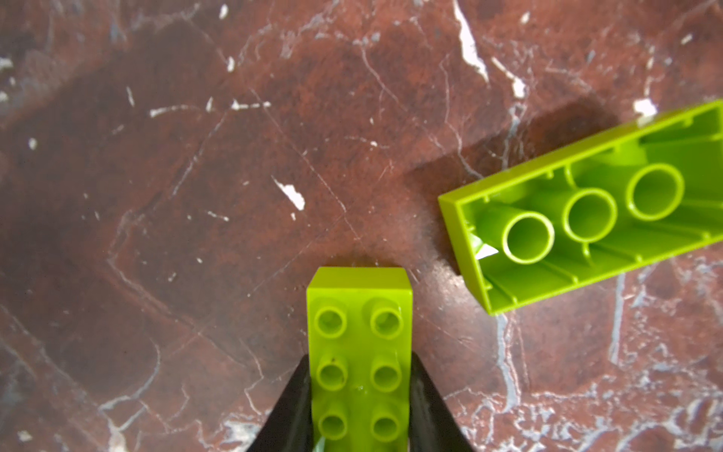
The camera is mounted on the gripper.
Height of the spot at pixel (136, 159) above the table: 0.000 m
